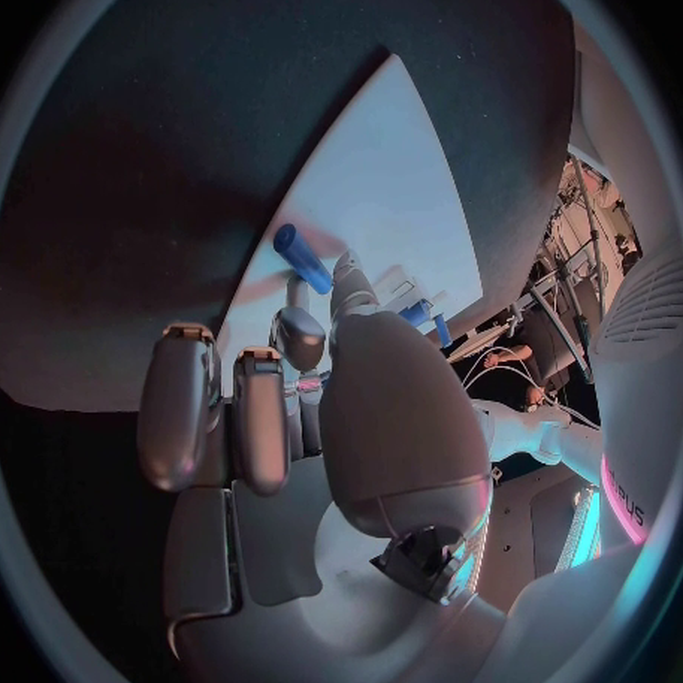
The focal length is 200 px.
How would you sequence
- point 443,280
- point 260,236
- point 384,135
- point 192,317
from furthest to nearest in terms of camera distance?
point 443,280
point 192,317
point 260,236
point 384,135

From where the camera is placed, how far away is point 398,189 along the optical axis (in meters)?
0.101

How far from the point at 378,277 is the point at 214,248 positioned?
12.8 cm

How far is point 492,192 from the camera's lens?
0.122 meters

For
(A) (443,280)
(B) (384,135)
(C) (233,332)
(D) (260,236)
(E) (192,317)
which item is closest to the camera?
(B) (384,135)

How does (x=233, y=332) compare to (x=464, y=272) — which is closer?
(x=233, y=332)

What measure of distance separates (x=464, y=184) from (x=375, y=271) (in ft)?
0.289

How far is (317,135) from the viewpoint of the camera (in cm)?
6.8

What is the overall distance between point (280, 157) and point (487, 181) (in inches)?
5.87

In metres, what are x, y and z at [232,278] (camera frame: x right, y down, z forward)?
(-0.071, -0.033, 0.117)

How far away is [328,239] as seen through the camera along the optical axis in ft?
0.388

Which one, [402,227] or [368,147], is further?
[402,227]

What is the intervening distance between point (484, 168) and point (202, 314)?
8.91 inches

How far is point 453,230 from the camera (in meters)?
0.149

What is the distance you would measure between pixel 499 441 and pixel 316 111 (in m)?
0.525

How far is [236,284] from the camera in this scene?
0.406ft

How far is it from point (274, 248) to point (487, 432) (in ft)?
1.532

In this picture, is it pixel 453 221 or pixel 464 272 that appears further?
pixel 464 272

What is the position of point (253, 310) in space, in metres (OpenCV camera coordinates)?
(-0.069, -0.020, 0.149)

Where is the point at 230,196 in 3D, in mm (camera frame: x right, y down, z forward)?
(-51, -54, 76)

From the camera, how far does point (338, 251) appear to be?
130 mm

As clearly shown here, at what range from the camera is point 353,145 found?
0.074 m

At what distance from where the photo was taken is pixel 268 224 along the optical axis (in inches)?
3.83
